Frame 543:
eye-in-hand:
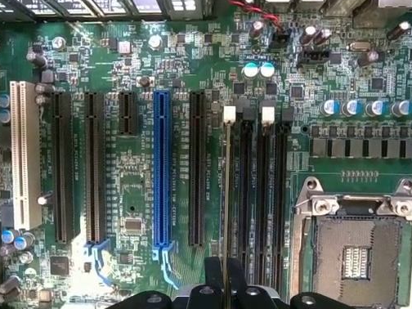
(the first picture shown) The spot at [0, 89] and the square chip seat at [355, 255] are 24 centimeters apart.
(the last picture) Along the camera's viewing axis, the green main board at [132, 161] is 19 centimeters out.
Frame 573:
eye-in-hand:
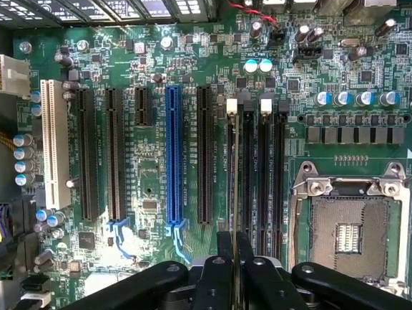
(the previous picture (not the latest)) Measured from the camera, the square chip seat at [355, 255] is 19 centimeters away.
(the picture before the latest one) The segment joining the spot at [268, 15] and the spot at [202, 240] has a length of 13 centimeters.
